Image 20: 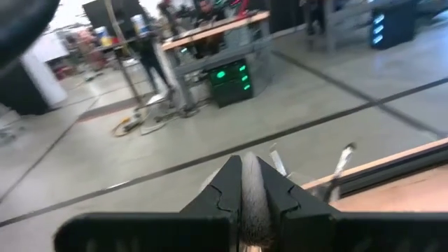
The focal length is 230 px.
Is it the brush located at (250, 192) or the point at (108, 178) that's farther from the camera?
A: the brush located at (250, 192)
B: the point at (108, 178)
B
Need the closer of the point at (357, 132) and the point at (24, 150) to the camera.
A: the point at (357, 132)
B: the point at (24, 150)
A
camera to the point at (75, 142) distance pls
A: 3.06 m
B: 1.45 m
A
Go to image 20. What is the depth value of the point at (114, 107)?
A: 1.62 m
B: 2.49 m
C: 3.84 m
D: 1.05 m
C
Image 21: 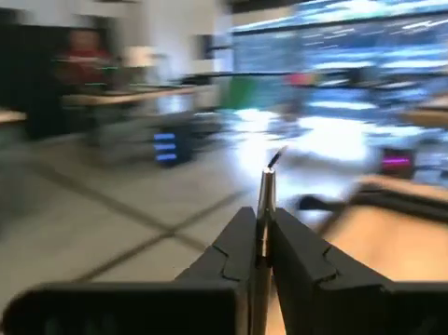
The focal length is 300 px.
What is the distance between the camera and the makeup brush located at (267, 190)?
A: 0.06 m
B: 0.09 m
B
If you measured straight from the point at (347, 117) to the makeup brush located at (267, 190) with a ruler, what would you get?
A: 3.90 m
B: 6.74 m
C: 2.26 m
A
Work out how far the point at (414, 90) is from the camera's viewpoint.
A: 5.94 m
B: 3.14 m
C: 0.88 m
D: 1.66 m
B
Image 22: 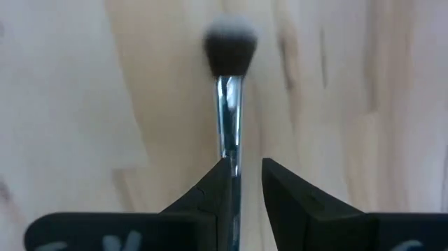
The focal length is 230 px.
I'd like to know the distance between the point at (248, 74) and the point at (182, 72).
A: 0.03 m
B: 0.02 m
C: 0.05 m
A
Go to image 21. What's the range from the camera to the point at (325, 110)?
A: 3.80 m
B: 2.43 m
A
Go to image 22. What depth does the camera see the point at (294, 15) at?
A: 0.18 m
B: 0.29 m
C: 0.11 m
C
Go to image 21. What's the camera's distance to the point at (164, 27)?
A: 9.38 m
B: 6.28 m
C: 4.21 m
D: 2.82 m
C
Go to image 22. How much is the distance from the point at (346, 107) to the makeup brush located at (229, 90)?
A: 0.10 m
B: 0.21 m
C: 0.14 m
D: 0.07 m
D
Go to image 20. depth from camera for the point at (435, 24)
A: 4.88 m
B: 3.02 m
B
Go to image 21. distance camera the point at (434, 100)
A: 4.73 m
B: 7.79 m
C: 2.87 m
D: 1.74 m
D
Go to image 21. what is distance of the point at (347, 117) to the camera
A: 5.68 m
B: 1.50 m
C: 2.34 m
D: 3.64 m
D
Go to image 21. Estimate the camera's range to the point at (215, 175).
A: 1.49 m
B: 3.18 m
B
